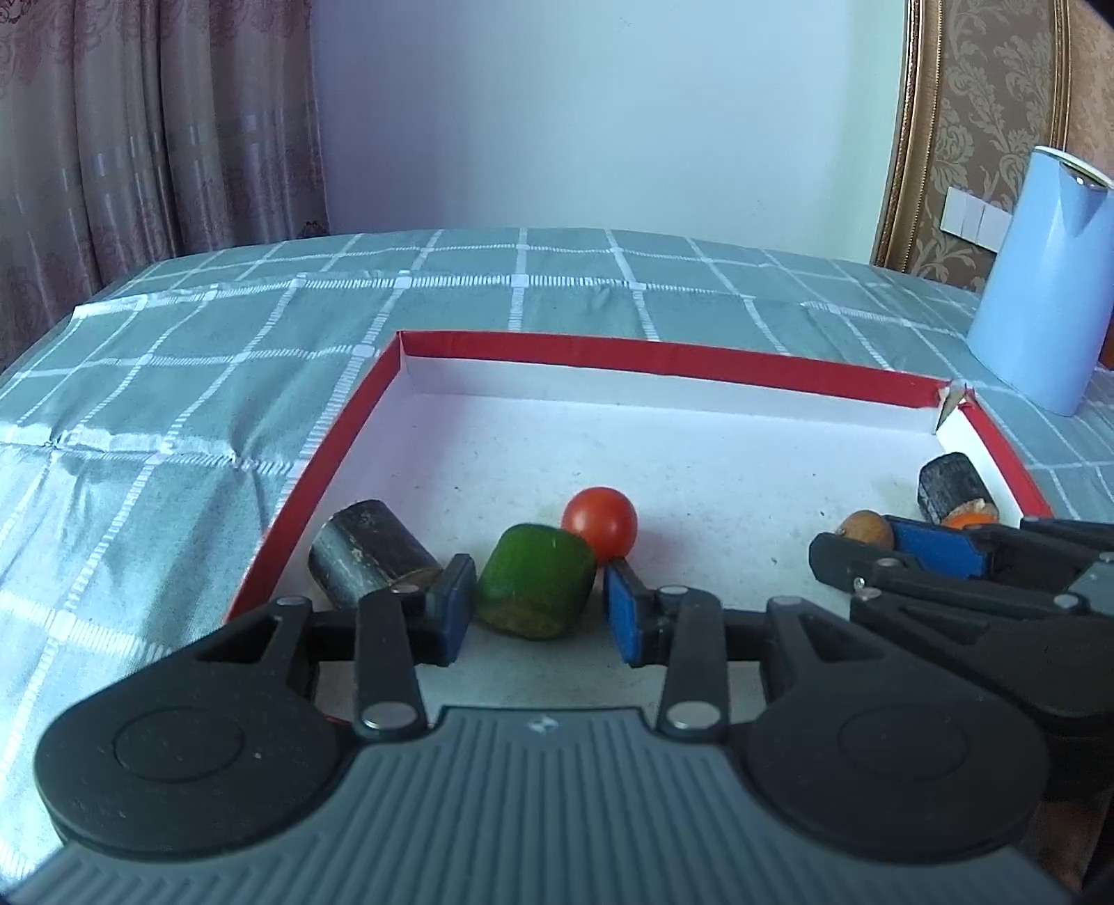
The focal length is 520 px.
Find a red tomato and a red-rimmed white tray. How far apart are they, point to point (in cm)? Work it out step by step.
Red tomato: at (597, 514), depth: about 17.0 cm
Red-rimmed white tray: at (736, 457), depth: about 22.7 cm
Offset across the image: about 7.3 cm
Depth offset = 22.7 - 17.0 = 5.7 cm
Straight-line distance = sqrt(offset across the image^2 + depth offset^2) = sqrt(7.3^2 + 5.7^2) = 9.3 cm
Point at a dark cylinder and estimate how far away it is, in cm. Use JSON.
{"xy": [365, 551], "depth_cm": 14.0}
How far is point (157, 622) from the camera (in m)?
0.143
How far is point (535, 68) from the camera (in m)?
0.823
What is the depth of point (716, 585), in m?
0.173
